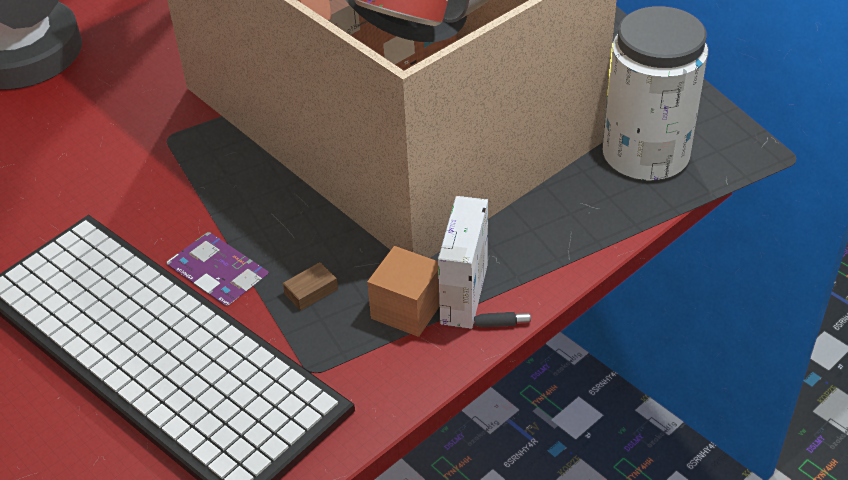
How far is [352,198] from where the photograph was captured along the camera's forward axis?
3.658 ft

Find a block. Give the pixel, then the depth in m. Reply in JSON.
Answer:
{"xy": [404, 291], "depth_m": 1.004}

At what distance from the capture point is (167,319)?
1.035 meters

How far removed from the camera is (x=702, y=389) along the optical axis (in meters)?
1.892

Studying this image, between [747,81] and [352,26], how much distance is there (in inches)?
22.95

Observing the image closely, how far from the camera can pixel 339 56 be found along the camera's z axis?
99.5 cm

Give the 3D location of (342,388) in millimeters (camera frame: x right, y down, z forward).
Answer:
(-69, 126, 996)

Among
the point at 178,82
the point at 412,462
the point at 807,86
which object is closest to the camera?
the point at 178,82

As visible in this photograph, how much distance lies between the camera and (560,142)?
115.1 cm

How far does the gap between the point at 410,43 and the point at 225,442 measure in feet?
1.583

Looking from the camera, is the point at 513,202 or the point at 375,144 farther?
the point at 513,202

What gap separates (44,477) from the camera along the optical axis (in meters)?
0.942

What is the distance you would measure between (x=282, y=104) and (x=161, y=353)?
27.4 cm

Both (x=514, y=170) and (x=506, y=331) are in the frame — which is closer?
(x=506, y=331)

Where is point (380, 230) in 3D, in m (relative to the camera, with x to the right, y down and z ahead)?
(-0.041, -0.009, 1.104)

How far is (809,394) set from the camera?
2013 mm

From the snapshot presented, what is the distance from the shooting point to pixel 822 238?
1522mm

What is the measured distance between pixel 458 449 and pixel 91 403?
104.4 centimetres

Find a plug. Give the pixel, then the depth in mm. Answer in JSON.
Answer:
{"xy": [501, 319], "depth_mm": 1030}
